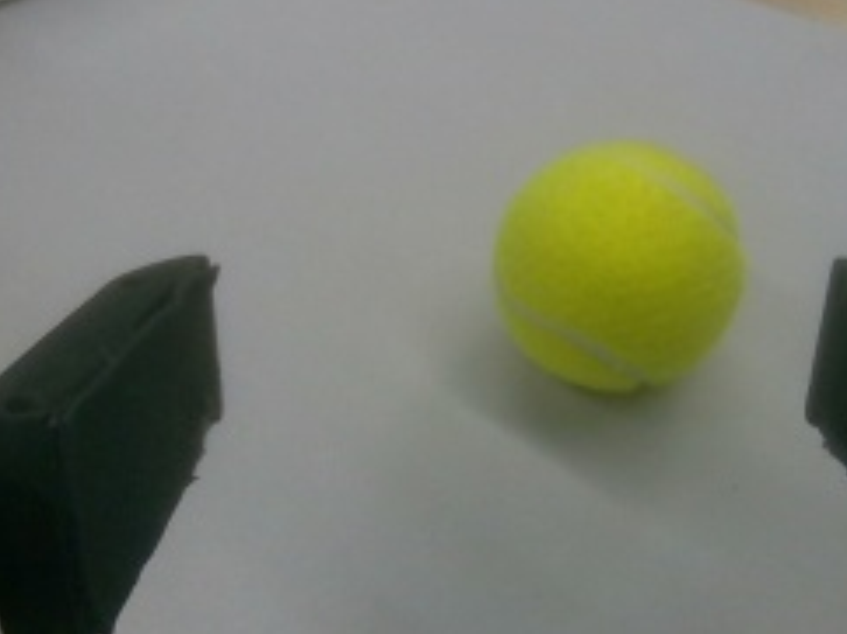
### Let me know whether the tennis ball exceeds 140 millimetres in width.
Nope

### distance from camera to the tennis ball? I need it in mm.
183 millimetres

